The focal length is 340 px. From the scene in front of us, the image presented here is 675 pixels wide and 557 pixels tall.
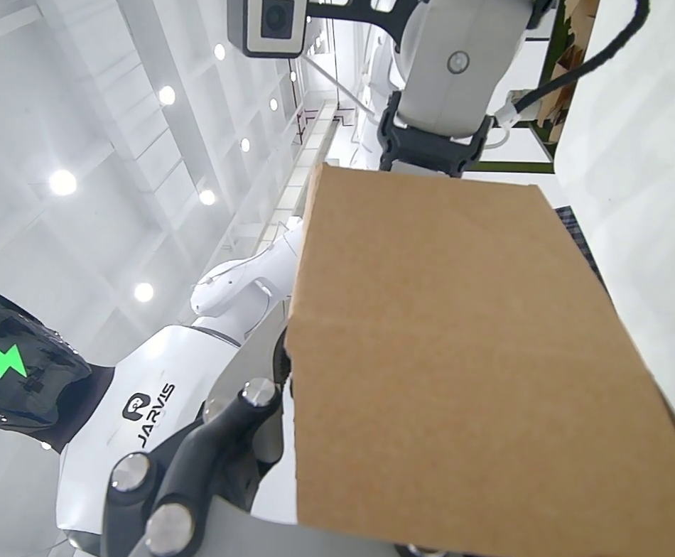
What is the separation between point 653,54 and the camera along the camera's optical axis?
0.307 m

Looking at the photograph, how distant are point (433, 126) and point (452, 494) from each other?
0.491ft

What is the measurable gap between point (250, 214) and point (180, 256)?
1579 mm

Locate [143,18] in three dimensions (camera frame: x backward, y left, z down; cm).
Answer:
(-379.9, 229.4, -311.2)

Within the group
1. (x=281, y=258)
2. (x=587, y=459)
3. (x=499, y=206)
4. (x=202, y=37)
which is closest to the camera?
(x=587, y=459)

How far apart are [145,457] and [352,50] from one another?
23.043 ft

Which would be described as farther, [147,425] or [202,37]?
[202,37]

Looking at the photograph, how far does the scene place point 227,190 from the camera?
207.94 inches

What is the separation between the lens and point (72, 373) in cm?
44.8

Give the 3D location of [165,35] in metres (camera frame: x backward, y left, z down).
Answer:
(-3.902, 2.071, -2.937)

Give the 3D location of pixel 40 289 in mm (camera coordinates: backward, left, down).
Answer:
(-3325, 3193, 103)

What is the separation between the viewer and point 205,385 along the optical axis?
0.381m

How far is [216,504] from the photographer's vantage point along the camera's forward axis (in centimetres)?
6.0

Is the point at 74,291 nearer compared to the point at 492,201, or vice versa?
the point at 492,201

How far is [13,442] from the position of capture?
2841 mm

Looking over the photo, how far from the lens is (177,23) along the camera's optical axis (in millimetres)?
4073

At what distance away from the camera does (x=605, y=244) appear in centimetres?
38.8

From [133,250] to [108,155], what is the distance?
118.2 centimetres

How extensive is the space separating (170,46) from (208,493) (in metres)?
5.298

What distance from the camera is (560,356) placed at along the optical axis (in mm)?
66

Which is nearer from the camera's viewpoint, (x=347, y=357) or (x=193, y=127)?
(x=347, y=357)

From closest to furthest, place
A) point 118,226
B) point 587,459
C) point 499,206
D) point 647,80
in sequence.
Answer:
point 587,459, point 499,206, point 647,80, point 118,226

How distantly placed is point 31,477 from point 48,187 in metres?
3.037
